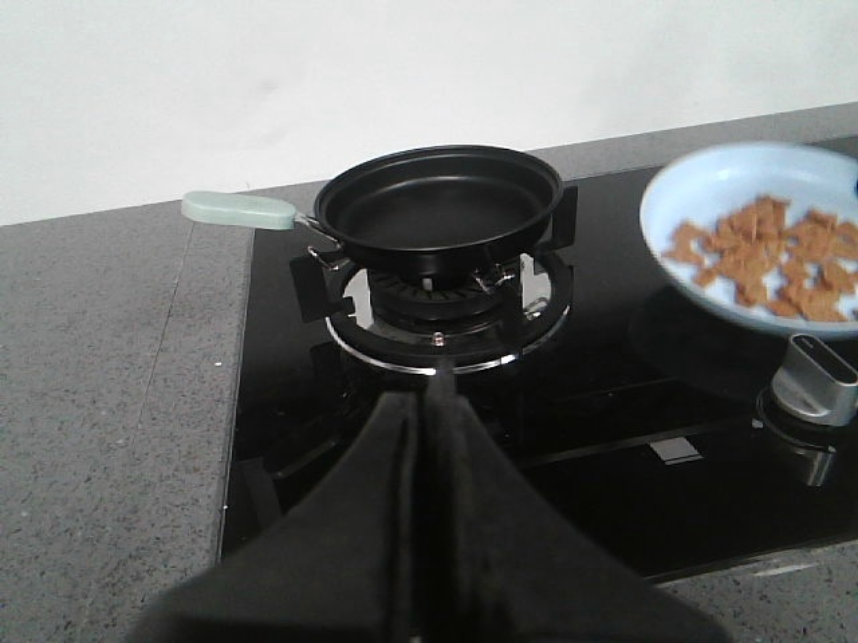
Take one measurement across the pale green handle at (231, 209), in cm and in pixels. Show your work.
True span: about 6.4 cm
Opposite edges: (181, 204), (296, 216)
Span in the image = sqrt((296 - 181)^2 + (216 - 204)^2) = 116 px
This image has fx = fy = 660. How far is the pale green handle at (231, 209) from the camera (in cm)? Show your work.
Depth = focal length * true span / span in the image = 660 * 6.4 / 116 = 36.4 cm
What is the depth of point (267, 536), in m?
0.070
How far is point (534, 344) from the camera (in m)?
0.424
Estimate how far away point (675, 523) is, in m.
0.310
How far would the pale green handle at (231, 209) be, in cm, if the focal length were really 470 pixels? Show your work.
Depth = focal length * true span / span in the image = 470 * 6.4 / 116 = 25.9 cm
